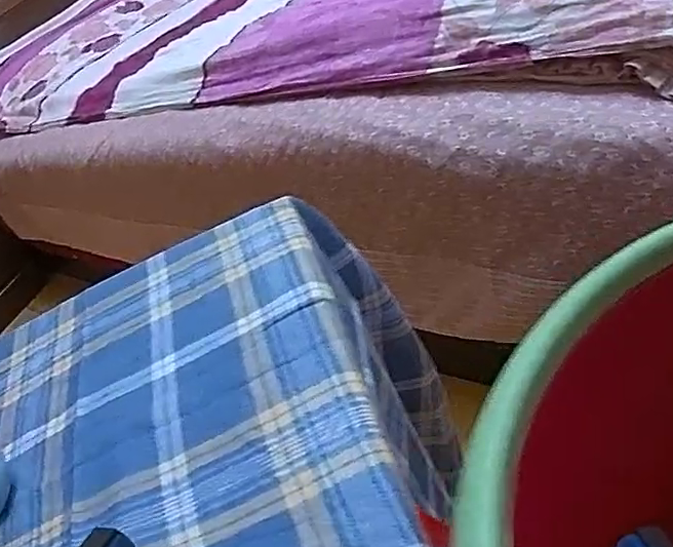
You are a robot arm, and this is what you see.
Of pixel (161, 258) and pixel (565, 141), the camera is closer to pixel (161, 258).
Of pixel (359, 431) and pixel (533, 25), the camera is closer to pixel (359, 431).
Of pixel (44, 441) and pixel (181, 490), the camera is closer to pixel (181, 490).
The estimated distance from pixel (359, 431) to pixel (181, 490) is 8 centimeters.
